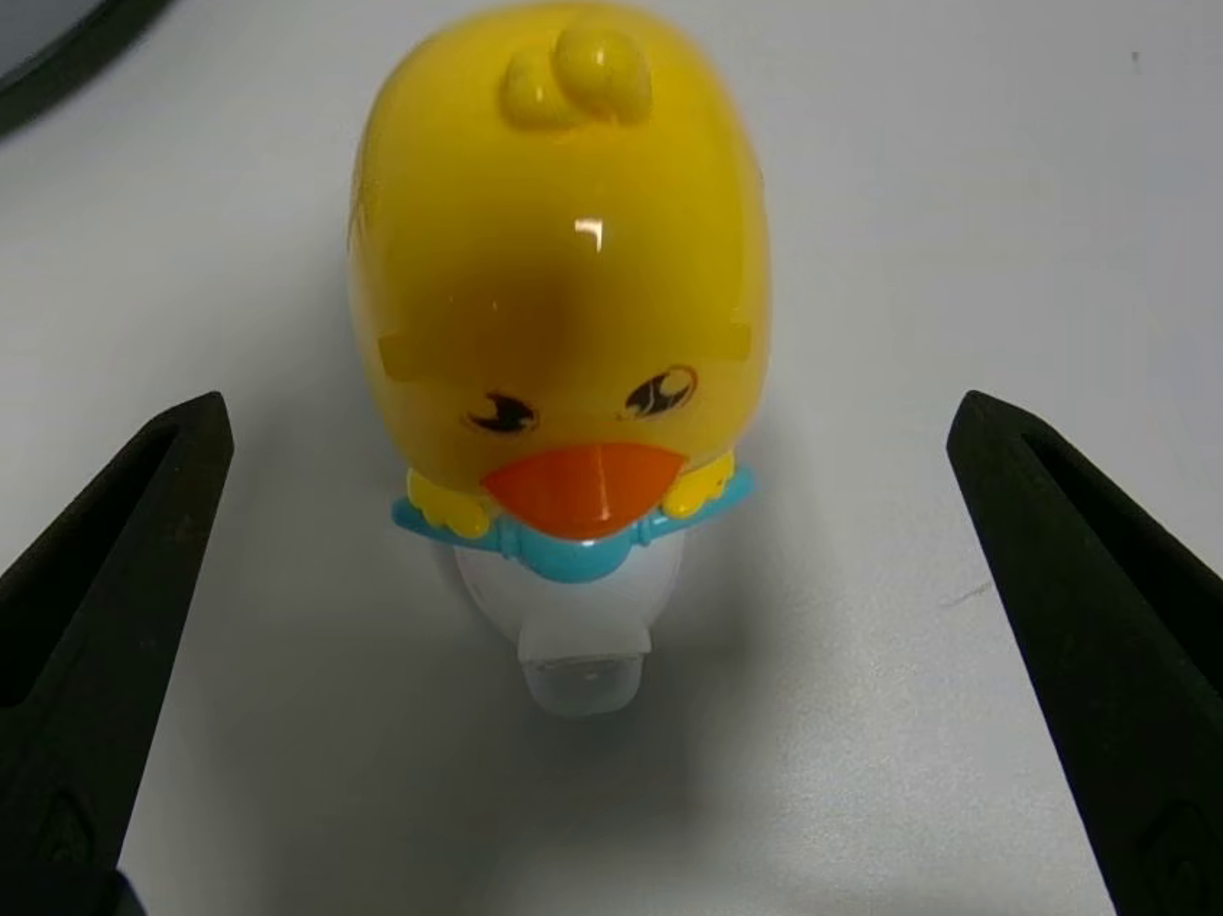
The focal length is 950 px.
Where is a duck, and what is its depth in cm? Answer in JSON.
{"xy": [560, 223], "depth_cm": 8.3}
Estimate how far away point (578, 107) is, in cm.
8.1
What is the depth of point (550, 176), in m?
0.08
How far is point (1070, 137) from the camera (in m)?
0.22
